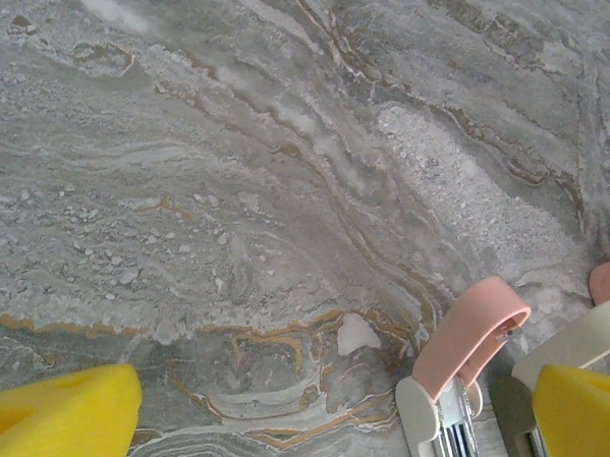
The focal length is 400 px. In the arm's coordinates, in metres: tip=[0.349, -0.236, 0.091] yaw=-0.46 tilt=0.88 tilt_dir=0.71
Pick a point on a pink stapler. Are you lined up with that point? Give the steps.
Pink stapler: pixel (438, 399)
Going straight down, the gripper lands at: (255, 385)
Offset right in the image ≈ 0.069 m
Offset up in the image ≈ -0.005 m
Image right, in the arm's axes = (cos(yaw), sin(yaw)) = (cos(-0.46), sin(-0.46)) = (0.896, -0.444)
Image up, in the arm's axes = (-sin(yaw), cos(yaw)) = (0.444, 0.896)
Move = offset right × image right + offset up × image up = 0.069 × (0.896, -0.444) + (-0.005) × (0.444, 0.896) = (0.060, -0.035) m
Target = tip + move = (0.349, -0.236) + (0.060, -0.035) = (0.409, -0.271) m
Length of the move = √(0.060² + (-0.035)²) = 0.069 m
Lined up (within 0.02 m)? 0.069 ≥ 0.02, so no
